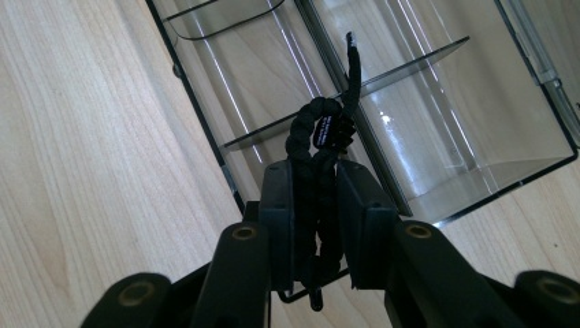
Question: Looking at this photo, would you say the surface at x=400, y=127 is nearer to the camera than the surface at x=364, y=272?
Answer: no

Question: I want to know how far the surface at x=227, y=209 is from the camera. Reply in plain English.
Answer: Looking through the camera, the surface at x=227, y=209 is about 148 mm away.

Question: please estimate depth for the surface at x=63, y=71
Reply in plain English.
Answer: The range from the camera to the surface at x=63, y=71 is 146 mm.

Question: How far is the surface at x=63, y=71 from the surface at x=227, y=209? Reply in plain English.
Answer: The Euclidean distance from the surface at x=63, y=71 to the surface at x=227, y=209 measures 106 mm.

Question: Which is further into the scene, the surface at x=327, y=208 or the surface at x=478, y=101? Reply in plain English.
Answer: Between the surface at x=327, y=208 and the surface at x=478, y=101, the object deeper in the scene is the surface at x=478, y=101.

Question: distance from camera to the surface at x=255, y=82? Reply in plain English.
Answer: The surface at x=255, y=82 sits 152 mm from the camera.

